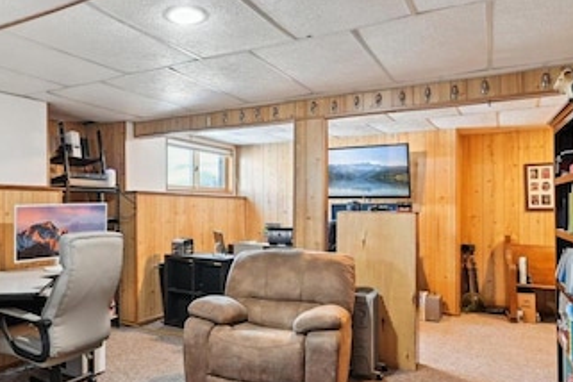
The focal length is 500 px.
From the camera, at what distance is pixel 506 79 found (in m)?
3.76

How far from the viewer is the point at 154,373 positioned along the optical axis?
368 cm

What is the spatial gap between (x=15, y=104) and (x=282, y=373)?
120 inches

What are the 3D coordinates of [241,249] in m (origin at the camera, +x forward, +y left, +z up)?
(5.14, 0.49, -0.60)

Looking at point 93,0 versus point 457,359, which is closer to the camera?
point 93,0

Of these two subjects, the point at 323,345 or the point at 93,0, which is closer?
the point at 93,0

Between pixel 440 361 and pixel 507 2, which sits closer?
pixel 507 2

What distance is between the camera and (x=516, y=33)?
9.45 feet

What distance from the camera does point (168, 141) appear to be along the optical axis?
6.03 m

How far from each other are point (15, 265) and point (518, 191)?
572cm

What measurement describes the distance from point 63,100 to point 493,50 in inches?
130

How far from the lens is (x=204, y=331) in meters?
3.10

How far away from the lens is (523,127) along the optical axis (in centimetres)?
638

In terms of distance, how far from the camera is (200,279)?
506 centimetres

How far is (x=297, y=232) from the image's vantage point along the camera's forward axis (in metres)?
4.32

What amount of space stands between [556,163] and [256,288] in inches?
84.3

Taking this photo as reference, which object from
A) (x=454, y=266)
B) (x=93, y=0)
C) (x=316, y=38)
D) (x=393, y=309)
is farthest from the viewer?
(x=454, y=266)

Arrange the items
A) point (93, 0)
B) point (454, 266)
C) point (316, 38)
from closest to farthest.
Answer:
1. point (93, 0)
2. point (316, 38)
3. point (454, 266)

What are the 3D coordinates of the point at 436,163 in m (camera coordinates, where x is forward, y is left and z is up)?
(6.41, -1.76, 0.33)

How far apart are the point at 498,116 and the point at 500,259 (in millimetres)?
1864

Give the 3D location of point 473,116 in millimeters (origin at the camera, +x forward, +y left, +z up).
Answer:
(5643, -1915, 772)

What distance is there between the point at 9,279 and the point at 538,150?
5.98 metres

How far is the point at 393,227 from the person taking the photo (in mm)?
4248
